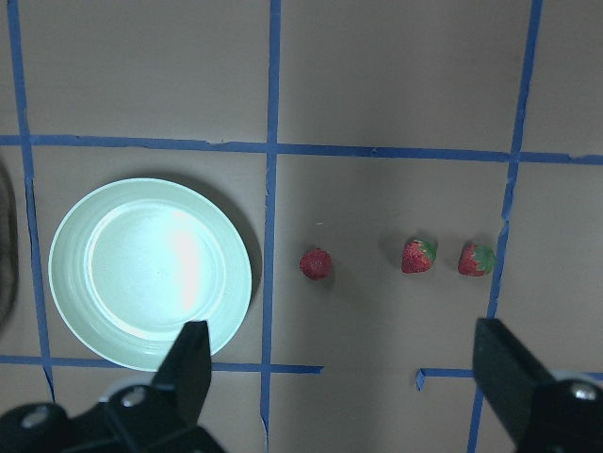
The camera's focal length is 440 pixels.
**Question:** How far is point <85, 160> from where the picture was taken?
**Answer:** 0.427 m.

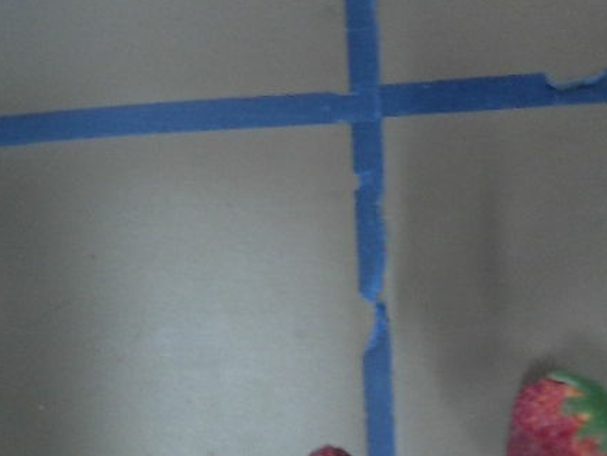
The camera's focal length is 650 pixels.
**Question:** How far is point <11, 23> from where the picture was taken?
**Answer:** 0.222 m.

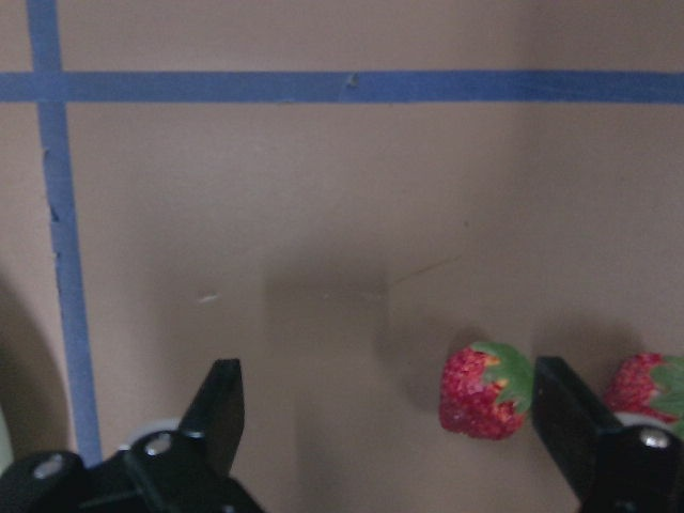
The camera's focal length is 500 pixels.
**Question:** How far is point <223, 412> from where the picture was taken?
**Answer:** 0.127 m.

